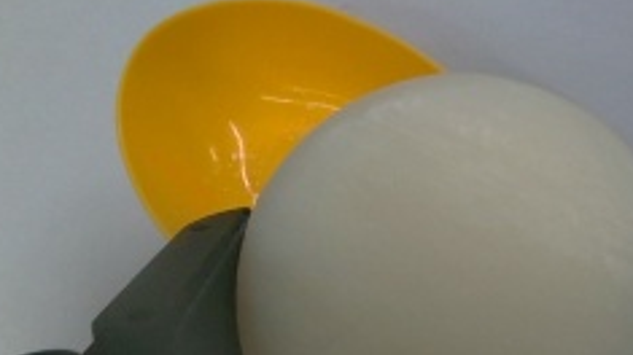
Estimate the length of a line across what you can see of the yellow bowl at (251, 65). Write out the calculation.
Real span ≈ 7.0 cm
Edge pixels: (128, 171), (346, 13)
Span in the image = √((346 - 128)² + (171 - 13)²) = 269 px
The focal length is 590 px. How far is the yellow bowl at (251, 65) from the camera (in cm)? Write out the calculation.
Distance = focal length · real span / span in the image = 590 · 7.0 / 269 = 15.4 cm
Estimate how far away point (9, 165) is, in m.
0.223
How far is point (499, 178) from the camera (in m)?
0.076
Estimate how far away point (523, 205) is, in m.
0.076
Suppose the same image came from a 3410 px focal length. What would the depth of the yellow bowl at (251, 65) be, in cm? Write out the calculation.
Distance = focal length · real span / span in the image = 3410 · 7.0 / 269 = 88.7 cm
